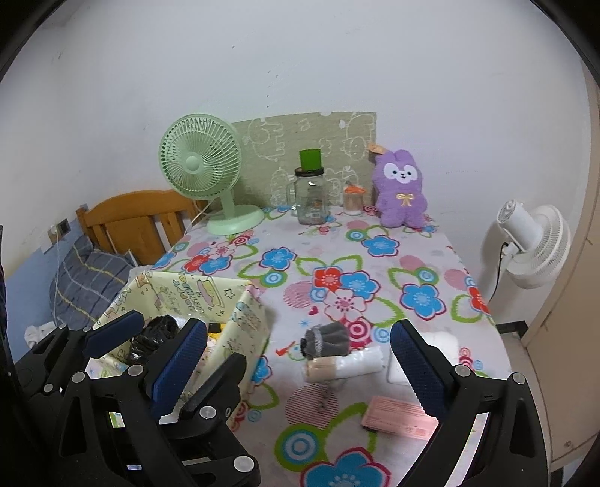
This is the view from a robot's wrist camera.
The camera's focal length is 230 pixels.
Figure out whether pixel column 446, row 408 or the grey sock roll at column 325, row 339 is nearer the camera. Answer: pixel column 446, row 408
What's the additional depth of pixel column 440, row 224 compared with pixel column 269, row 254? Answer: 167 mm
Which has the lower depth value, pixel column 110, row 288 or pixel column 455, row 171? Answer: pixel column 455, row 171
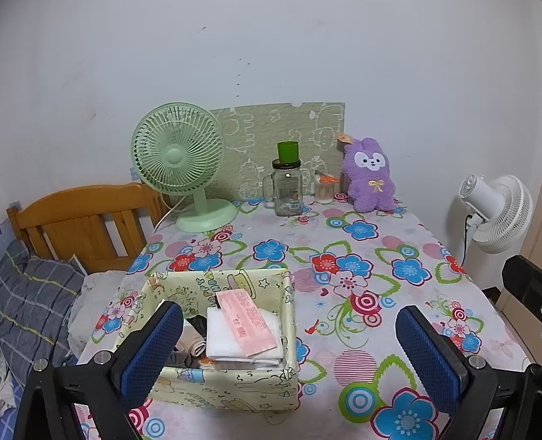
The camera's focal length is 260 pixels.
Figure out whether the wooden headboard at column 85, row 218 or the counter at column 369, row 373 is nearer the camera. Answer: the counter
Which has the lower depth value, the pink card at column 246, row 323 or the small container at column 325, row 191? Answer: the pink card
